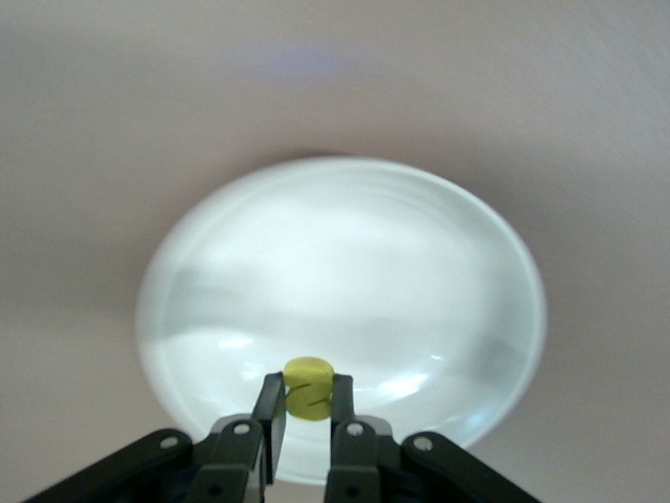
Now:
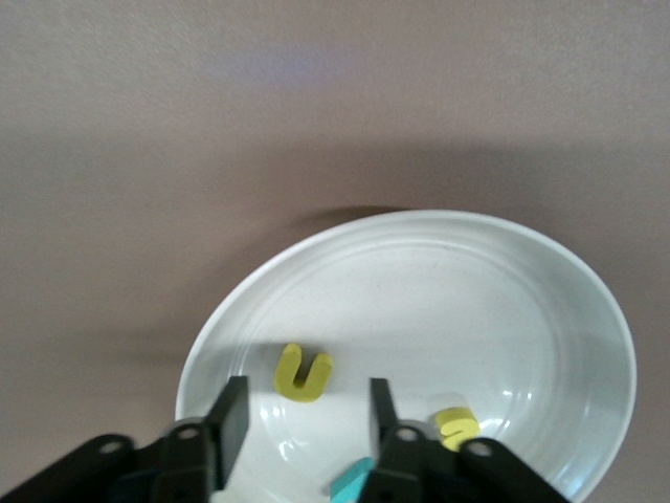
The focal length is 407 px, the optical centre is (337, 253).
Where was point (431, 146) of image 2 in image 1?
[408, 109]
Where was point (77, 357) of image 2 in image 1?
[58, 238]
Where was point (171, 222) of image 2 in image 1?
[165, 130]
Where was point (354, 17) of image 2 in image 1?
out of view
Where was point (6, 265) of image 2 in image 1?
[5, 139]
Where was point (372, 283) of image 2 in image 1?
[334, 221]
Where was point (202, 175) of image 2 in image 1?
[201, 92]
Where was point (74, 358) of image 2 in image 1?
[55, 239]
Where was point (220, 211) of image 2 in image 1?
[211, 129]
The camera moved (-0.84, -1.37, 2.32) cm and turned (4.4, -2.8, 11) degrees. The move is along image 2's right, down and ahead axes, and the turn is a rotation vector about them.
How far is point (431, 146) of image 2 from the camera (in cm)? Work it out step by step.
Same point in image 1: (408, 109)
Lens distortion: small
Without the rotation = (408, 109) rotated by (-4.4, 2.8, -11) degrees = (401, 130)
Shift in x = 401 - 431 = -30 px
Pixels from centre = 401 - 337 = 64 px
Depth = (focal length * move right - pixels from centre * move ahead) / shift = (407 * (-0.84) - 64 * 2.32) / (-30) = (-341.88 - 148.48) / (-30) = -490.36 / (-30) = 16.3 cm
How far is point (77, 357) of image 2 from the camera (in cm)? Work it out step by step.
Same point in image 1: (58, 238)
Lens distortion: small
Without the rotation = (58, 238) rotated by (-4.4, 2.8, -11) degrees = (90, 319)
Shift in y = 319 - 357 = -38 px
Pixels from centre = 319 - 253 = 66 px
Depth = (focal length * move down - pixels from centre * move ahead) / shift = (407 * (-1.37) - 66 * 2.32) / (-38) = (-557.59 - 153.12) / (-38) = -710.71 / (-38) = 18.7 cm
